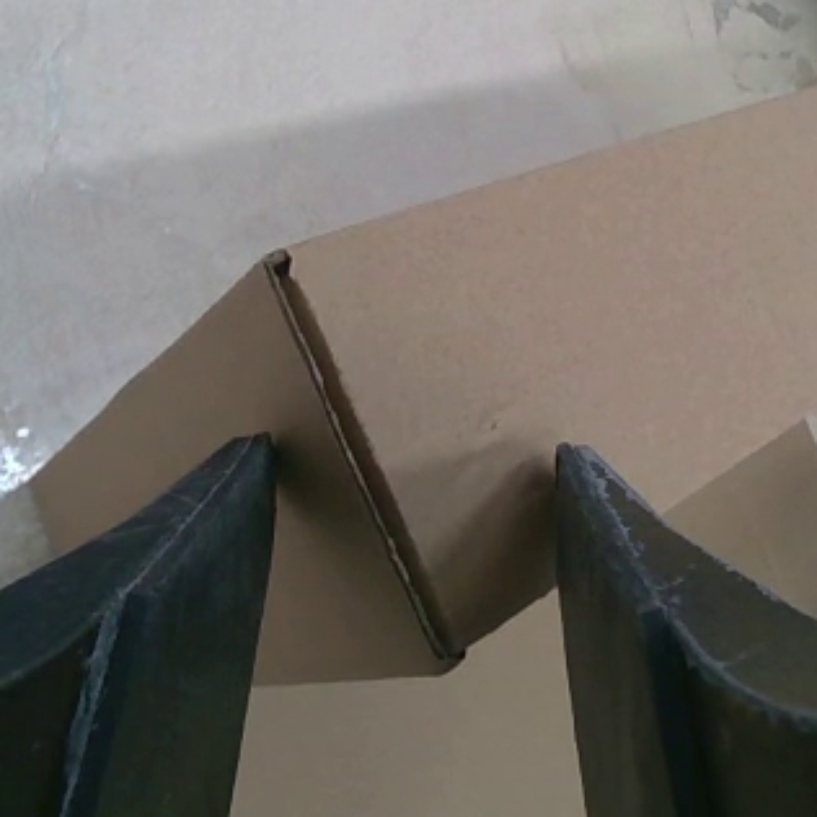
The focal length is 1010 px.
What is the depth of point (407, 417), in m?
0.141
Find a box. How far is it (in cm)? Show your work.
Position in the image: (652, 301)
Edge pixels: (520, 176), (720, 472)
Size in pixels = √((720 - 520)² + (472 - 176)²) = 357 px
True size ≈ 5.9 cm
Distance from the camera = focal length × true size / size in pixels = 1010 × 5.9 / 357 = 16.7 cm
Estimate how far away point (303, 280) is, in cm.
14.0
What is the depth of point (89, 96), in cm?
32.0
